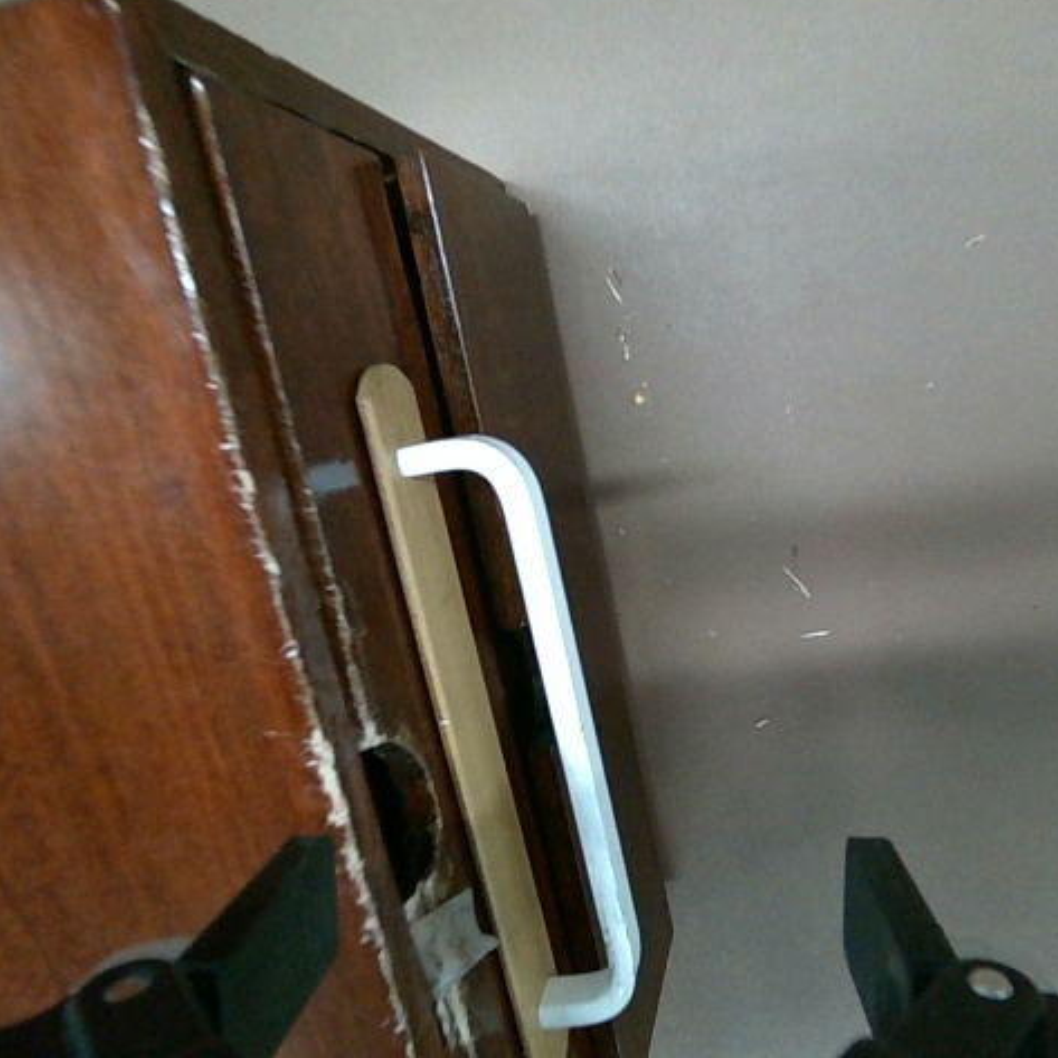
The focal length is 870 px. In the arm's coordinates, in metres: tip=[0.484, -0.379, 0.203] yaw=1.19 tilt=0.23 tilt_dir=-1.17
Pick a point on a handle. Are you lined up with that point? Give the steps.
Handle: pixel (582, 1000)
Going straight down, the gripper lands at: (702, 555)
Error right in the image ≈ -0.017 m
Error up in the image ≈ -0.080 m
Image right, in the arm's axes = (cos(yaw), sin(yaw)) = (cos(1.19), sin(1.19)) = (0.372, 0.928)
Image up, in the arm's axes = (-sin(yaw), cos(yaw)) = (-0.928, 0.372)
Move = error right × image right + error up × image up = -0.017 × (0.372, 0.928) + (-0.080) × (-0.928, 0.372) = (0.068, -0.046) m
New position = tip + move = (0.484, -0.379) + (0.068, -0.046) = (0.552, -0.425) m
Distance to move = √(0.068² + (-0.046)²) = 0.082 m
Lined up (within 0.02 m)? 0.082 ≥ 0.02, so no
